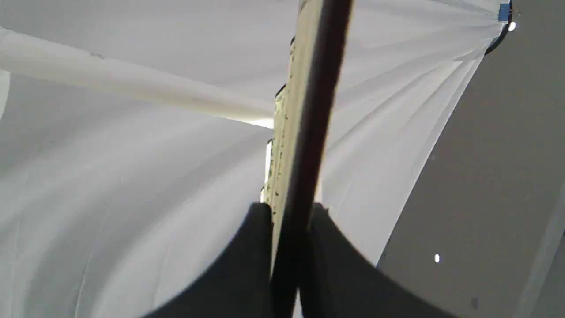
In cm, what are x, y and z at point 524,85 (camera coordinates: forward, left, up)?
(195.8, -120.3, 24.3)

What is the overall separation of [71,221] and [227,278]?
1.320 metres

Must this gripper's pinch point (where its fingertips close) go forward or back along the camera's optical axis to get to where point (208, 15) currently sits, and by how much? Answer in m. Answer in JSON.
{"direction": "forward", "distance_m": 0.977}

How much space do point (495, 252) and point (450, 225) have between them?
0.373 metres

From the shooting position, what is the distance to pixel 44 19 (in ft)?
3.316

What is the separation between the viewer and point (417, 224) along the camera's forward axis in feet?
7.892

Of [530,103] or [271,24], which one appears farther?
[530,103]

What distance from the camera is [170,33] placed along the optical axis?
1.087 meters

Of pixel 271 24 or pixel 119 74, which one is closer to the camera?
pixel 119 74

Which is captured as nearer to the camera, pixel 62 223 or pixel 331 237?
pixel 331 237

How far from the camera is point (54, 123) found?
3.733ft

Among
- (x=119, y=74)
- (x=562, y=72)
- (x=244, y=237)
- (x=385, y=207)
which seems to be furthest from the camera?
(x=562, y=72)

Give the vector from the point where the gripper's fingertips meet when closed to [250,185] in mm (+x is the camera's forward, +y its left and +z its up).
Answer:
(1170, 92, -132)

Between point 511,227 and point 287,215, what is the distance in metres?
2.736

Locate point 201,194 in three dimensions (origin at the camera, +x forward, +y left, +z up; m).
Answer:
(1.266, 0.244, -0.189)

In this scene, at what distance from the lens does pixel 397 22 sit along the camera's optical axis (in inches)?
45.80

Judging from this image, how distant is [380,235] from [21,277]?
3.849 feet

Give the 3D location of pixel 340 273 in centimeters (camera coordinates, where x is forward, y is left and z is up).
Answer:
(7.7, -1.2, -2.7)

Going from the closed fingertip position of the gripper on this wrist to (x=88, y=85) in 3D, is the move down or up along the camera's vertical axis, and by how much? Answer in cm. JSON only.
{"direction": "up", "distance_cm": 7.2}

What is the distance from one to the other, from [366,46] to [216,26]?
43.8 cm

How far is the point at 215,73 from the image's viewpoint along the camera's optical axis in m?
1.144

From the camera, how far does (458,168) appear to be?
2198 millimetres

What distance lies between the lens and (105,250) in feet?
4.088

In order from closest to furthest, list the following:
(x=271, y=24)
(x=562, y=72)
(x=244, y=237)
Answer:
(x=244, y=237) < (x=271, y=24) < (x=562, y=72)

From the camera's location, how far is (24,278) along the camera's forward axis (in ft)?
4.013

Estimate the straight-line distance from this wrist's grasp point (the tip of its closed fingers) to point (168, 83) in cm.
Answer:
24.9

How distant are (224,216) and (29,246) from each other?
0.585 m
